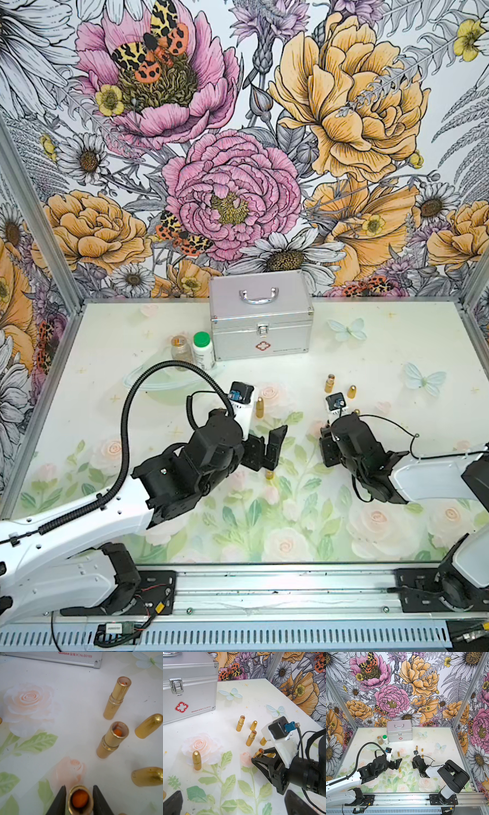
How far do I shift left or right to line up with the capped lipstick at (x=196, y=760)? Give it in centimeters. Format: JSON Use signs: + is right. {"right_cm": -8.7}
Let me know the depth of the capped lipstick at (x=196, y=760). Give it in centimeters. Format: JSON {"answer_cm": 23.8}
